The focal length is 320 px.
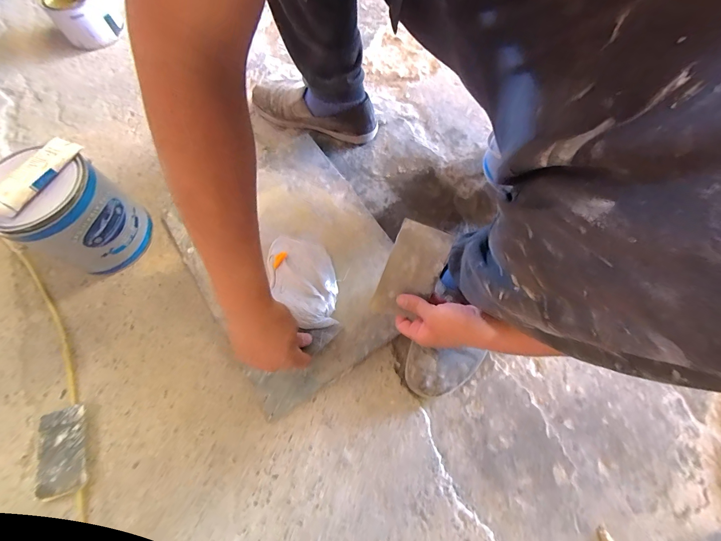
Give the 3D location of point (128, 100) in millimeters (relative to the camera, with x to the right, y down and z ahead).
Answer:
(-540, -395, 751)

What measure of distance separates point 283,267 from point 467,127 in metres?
0.491

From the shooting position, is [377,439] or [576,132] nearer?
[576,132]

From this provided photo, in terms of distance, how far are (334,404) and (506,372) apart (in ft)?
0.923

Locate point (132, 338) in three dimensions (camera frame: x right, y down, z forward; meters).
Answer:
(-0.380, 0.113, 0.537)

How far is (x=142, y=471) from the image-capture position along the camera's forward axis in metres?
0.469

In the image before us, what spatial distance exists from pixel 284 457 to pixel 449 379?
26.8 centimetres

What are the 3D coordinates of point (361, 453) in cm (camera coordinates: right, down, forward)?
(0.1, 26.8, 47.3)

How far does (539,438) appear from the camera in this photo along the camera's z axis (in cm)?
49.4

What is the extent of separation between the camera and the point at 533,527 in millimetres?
458

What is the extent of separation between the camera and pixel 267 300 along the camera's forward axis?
1.275ft

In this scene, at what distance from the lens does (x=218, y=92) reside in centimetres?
26.4

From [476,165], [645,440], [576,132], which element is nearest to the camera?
[576,132]

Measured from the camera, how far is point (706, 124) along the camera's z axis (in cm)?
10.3

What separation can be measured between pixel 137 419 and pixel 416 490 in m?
0.432

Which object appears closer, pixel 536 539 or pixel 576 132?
pixel 576 132

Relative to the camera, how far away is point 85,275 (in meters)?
0.568

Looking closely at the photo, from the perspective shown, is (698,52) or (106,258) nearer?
(698,52)

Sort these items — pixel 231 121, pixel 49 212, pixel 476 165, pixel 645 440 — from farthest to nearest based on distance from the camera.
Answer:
pixel 476 165 > pixel 645 440 > pixel 49 212 > pixel 231 121

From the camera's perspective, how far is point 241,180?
1.051 feet

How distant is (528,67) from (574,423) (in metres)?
0.507

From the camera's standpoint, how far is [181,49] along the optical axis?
235 millimetres

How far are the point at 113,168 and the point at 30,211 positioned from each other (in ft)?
0.842
